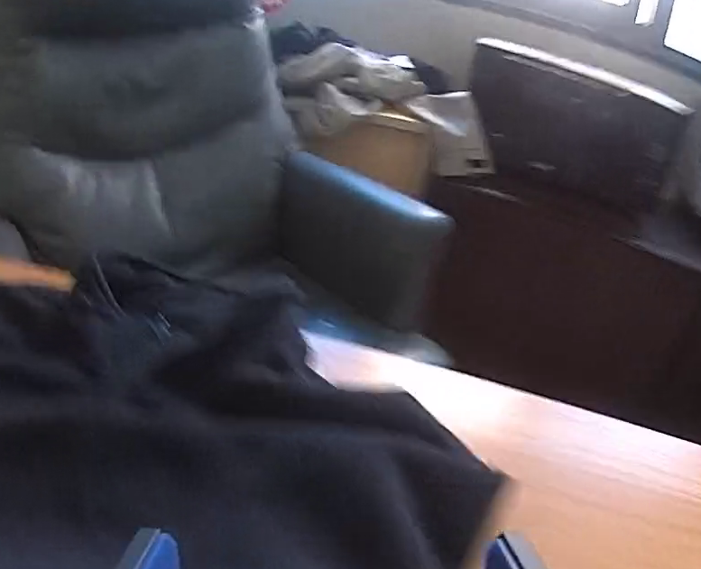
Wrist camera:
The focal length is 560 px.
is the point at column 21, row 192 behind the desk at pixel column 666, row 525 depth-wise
Yes
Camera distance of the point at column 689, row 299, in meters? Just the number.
1.182
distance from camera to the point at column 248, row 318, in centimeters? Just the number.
42.2
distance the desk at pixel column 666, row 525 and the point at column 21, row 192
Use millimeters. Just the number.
1021
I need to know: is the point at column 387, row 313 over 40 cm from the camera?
Yes
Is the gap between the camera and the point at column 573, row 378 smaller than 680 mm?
No
